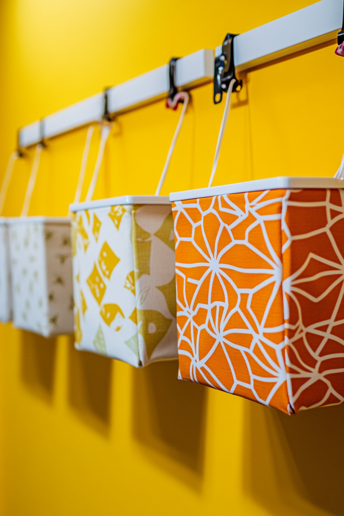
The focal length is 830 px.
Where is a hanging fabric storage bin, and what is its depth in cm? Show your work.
Position in the image: (125, 274)
Edge pixels: (121, 358), (175, 92)
Size in the image = sqrt((175 - 121)**2 + (358 - 92)**2) = 271 px
Actual size ~ 32.0 cm
Depth = focal length * actual size / size in the image = 830 * 32.0 / 271 = 98.0 cm
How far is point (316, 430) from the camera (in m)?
0.894
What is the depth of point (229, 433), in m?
1.011
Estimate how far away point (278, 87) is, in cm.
92.8
